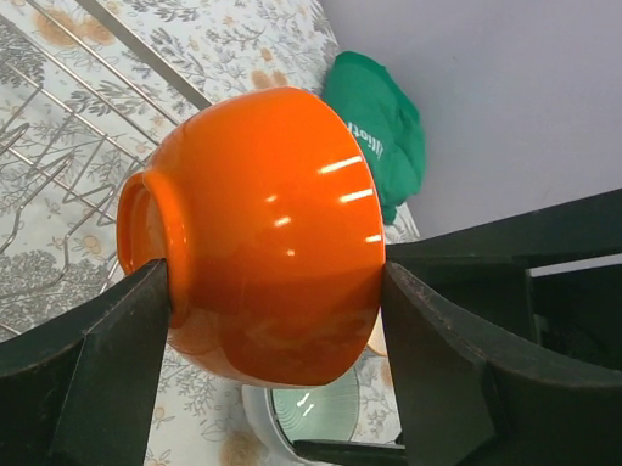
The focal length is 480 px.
estimated depth of the spot at pixel column 603, row 338 - 19 cm.
foreground pick, the spot at pixel column 155, row 78 vs the spot at pixel column 463, row 40 - The spot at pixel column 155, row 78.
less depth (the spot at pixel column 376, row 28 vs the spot at pixel column 341, row 459) - The spot at pixel column 341, row 459.
measured distance the spot at pixel column 341, row 459 to the spot at pixel column 603, row 338 - 11 cm.
measured depth of the spot at pixel column 26, row 411 - 6 cm.
the spot at pixel column 516, row 464 depth value - 7 cm.
